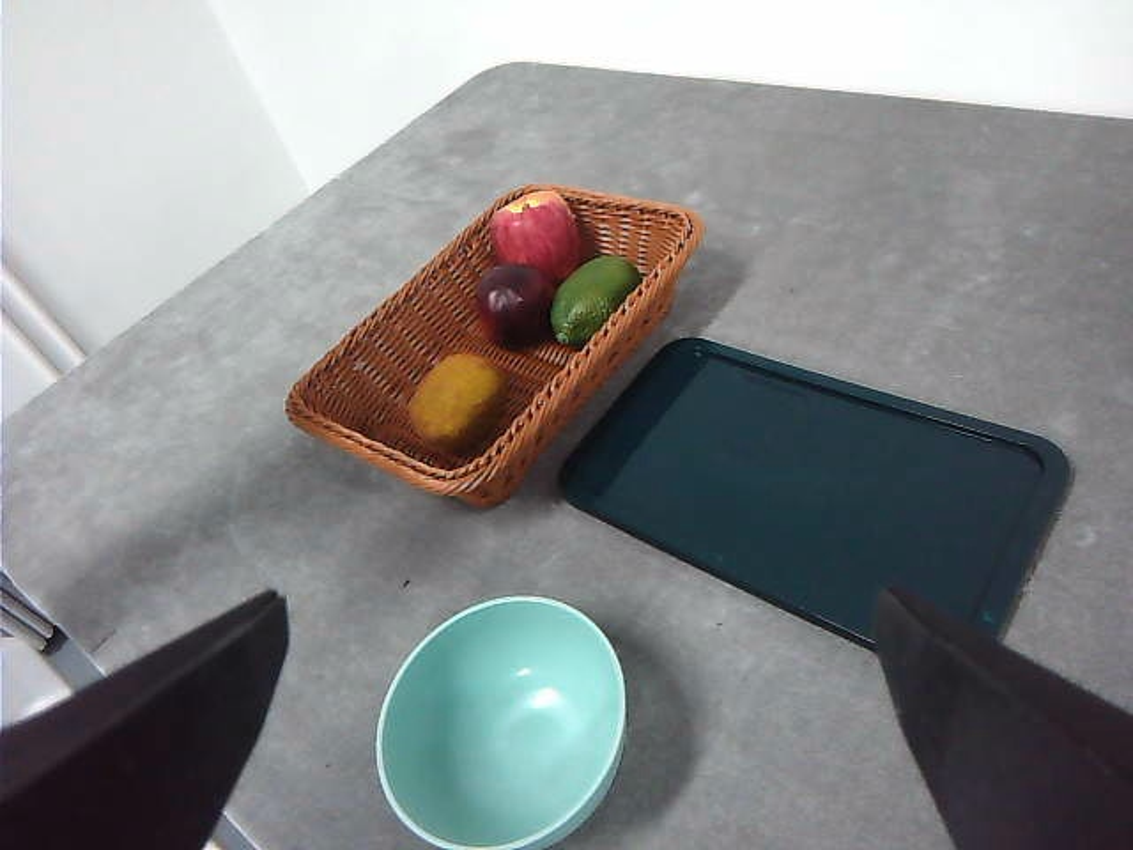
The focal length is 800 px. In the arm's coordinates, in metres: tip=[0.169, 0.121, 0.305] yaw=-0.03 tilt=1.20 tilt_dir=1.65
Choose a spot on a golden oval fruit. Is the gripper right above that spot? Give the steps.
Golden oval fruit: pixel (457, 399)
Spot straight below the gripper: below the image
Gap right in the image ≈ -0.144 m
Gap up in the image ≈ 0.328 m
Image right, in the arm's axes = (cos(yaw), sin(yaw)) = (cos(-0.03), sin(-0.03)) = (1.000, -0.030)
Image up, in the arm's axes = (-sin(yaw), cos(yaw)) = (0.030, 1.000)
Move = gap right · image right + gap up · image up = -0.144 · (1.000, -0.030) + 0.328 · (0.030, 1.000) = (-0.134, 0.332) m
New position = tip + move = (0.169, 0.121) + (-0.134, 0.332) = (0.035, 0.453) m
Length of the move = √((-0.134)² + 0.332²) = 0.358 m
Lined up (within 0.02 m)? 0.358 ≥ 0.02, so no
